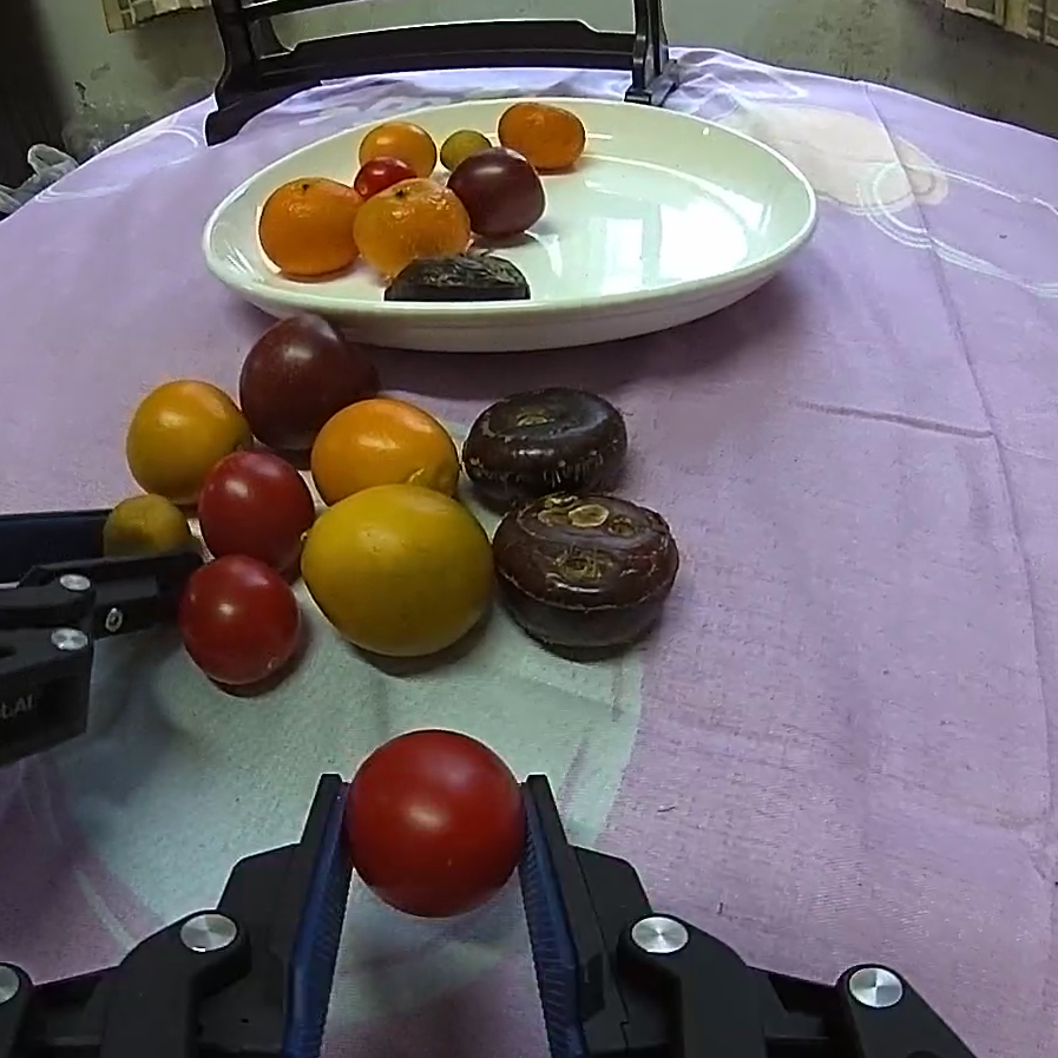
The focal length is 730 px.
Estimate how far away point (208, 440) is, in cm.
18.9
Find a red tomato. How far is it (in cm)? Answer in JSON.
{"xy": [434, 808], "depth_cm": 10.1}
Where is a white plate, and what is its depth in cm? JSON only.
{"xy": [677, 211], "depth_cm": 27.3}
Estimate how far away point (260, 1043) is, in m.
0.062
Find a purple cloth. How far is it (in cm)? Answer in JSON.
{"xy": [1005, 696], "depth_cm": 13.4}
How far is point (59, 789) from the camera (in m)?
0.157
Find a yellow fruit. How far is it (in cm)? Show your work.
Position in the image: (395, 563)
Edge pixels: (324, 614), (479, 525)
Span in the image = √((479 - 324)² + (614 - 525)²) = 179 px
Physical span ≈ 3.7 cm
Distance from the camera = focal length · physical span / span in the image = 730 · 3.7 / 179 = 15.1 cm
